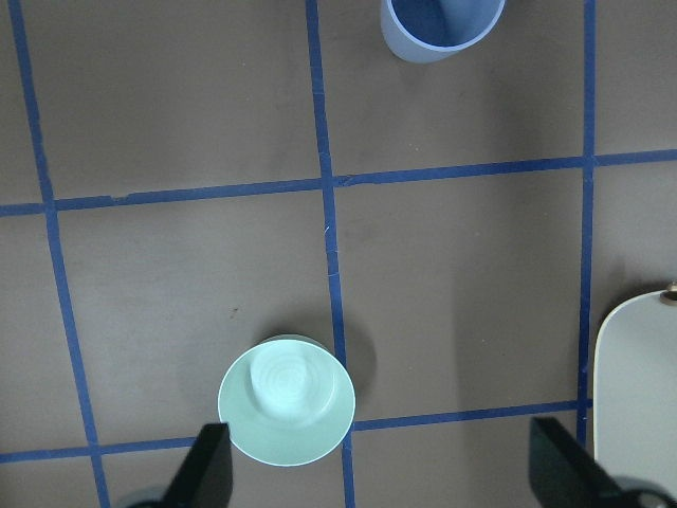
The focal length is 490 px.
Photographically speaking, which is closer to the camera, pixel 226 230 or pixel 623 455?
pixel 226 230

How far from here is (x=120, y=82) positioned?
0.411 m

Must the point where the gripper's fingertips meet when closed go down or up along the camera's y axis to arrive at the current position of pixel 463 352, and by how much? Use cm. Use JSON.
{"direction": "down", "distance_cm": 3.7}

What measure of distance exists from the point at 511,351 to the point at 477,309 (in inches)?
2.19

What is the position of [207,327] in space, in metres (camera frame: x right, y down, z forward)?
(-0.123, 0.068, 0.456)

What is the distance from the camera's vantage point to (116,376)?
0.462 m

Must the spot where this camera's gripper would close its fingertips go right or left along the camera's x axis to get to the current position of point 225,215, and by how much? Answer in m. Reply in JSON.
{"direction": "left", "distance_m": 0.114}

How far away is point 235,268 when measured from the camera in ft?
1.464

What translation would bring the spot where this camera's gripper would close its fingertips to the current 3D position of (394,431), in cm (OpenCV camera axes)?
(4.1, 11.7, 32.5)

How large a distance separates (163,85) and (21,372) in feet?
0.971

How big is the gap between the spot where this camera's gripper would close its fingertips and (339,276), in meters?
0.294

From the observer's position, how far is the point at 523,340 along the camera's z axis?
0.471 metres

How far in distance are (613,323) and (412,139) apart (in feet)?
0.848

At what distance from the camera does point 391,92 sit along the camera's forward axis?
42.3cm

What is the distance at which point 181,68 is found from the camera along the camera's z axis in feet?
1.350

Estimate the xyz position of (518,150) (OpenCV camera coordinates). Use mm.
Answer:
(158, -92, 436)

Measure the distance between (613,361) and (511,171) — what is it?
211mm

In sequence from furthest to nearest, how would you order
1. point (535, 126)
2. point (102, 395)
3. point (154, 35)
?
point (102, 395) > point (535, 126) > point (154, 35)

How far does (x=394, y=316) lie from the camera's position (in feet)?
1.514

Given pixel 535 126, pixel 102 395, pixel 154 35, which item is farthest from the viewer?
pixel 102 395

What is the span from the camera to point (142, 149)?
0.423 meters

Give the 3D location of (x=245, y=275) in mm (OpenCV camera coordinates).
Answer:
(-86, 20, 448)

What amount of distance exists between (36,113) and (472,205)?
1.260 feet

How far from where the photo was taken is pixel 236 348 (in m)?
0.461

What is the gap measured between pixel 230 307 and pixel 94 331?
0.127 m

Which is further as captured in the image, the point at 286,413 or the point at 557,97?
the point at 286,413
